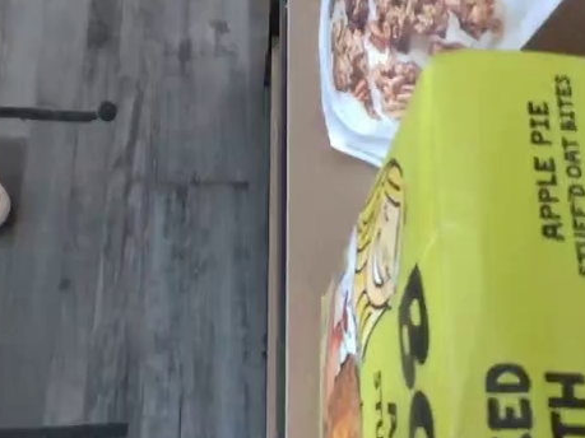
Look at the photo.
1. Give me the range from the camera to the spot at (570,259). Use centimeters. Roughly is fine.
13 centimeters.
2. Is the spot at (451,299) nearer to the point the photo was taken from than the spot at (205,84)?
Yes.
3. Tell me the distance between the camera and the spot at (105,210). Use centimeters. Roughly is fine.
110 centimeters.
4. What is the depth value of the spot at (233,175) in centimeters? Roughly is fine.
113 centimeters.
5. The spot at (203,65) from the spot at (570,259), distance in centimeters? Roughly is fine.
113 centimeters.
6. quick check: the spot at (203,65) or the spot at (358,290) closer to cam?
The spot at (358,290).
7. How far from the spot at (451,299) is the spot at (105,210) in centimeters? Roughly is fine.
101 centimeters.
